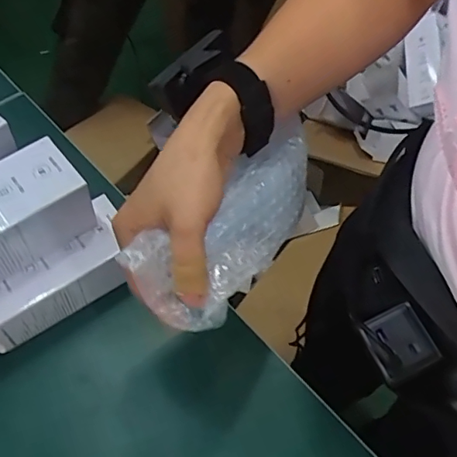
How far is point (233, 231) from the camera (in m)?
0.354
